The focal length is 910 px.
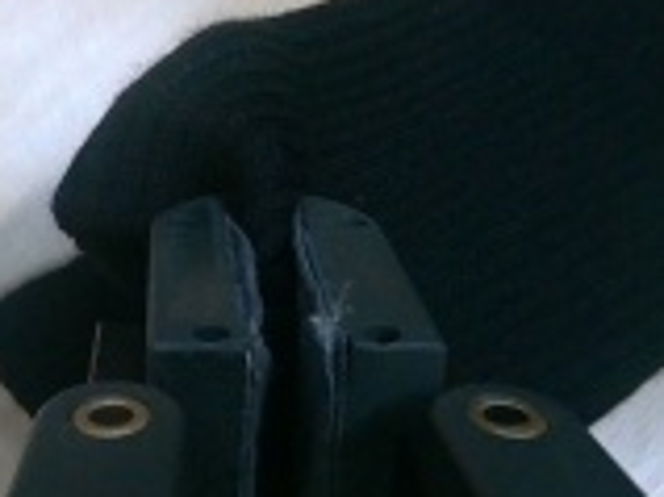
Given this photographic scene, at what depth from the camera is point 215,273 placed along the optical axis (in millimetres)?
89

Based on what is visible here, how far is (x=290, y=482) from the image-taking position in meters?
0.09

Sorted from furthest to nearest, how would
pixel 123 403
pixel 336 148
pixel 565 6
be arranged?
pixel 565 6, pixel 336 148, pixel 123 403

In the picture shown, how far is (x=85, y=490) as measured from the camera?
0.06 metres

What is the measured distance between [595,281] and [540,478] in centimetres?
8.6

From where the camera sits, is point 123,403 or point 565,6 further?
point 565,6

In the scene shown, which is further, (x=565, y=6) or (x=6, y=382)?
(x=565, y=6)

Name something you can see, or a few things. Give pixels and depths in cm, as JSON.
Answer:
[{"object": "sock", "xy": [624, 60], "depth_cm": 18.1}]

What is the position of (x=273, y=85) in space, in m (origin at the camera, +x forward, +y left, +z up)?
(0.128, 0.009, 0.023)

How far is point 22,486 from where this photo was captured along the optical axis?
0.06m

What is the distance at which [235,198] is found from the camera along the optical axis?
0.363 ft

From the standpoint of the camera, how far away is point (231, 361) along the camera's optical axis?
78 mm

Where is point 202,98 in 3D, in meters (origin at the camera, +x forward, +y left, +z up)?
(0.119, 0.017, 0.020)

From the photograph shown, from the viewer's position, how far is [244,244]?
0.10 metres

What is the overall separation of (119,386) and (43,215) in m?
0.09

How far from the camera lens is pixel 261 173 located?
0.368 ft

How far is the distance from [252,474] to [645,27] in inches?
5.32
